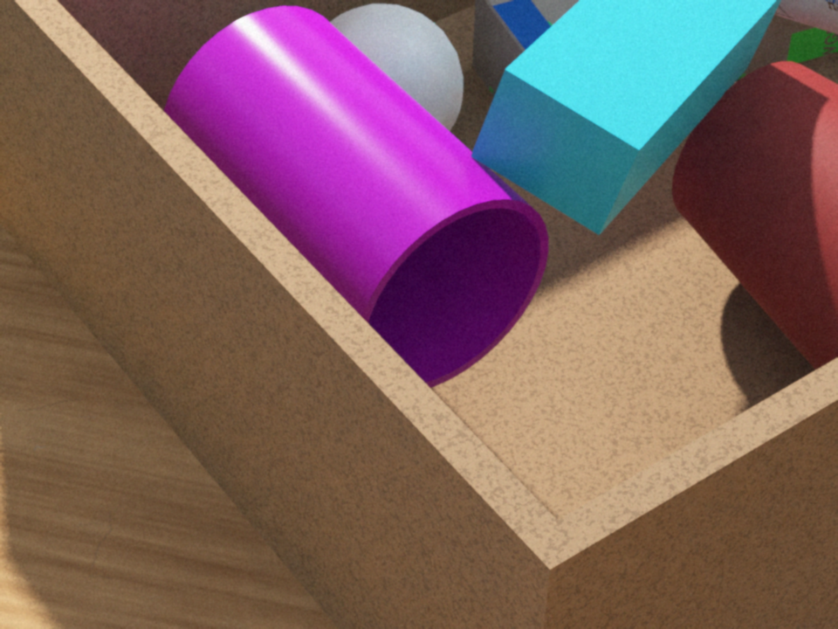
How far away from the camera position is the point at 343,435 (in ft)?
1.689

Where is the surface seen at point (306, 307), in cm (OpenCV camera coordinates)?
(-2.7, -0.2, 50.1)

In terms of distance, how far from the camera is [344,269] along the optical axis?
55.8 cm

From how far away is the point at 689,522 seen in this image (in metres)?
0.475

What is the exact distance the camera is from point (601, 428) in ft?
2.068

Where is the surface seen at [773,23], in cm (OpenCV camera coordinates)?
(12.7, -10.5, 73.5)

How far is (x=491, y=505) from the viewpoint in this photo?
1.507 feet

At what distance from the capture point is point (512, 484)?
0.464m

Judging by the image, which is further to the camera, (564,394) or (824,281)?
(564,394)

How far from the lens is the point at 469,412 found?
2.080 feet

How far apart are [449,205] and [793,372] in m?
0.154

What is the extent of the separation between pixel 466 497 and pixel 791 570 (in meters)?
0.108

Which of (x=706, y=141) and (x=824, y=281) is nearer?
(x=824, y=281)

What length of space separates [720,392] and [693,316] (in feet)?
0.110

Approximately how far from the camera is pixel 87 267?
633mm

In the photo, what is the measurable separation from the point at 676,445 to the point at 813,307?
63mm

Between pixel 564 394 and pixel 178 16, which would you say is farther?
pixel 178 16

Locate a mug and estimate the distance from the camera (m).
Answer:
(365,186), 0.562 m
